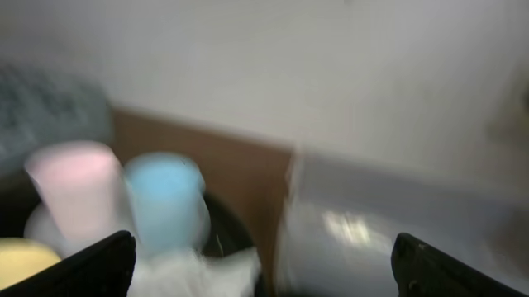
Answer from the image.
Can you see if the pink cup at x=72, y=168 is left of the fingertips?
Yes
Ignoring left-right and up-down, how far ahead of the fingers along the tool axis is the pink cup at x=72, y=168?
19.2 centimetres
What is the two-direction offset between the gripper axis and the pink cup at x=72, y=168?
Left by 21.7 centimetres / down by 7.6 centimetres
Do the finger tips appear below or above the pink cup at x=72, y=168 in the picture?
Below
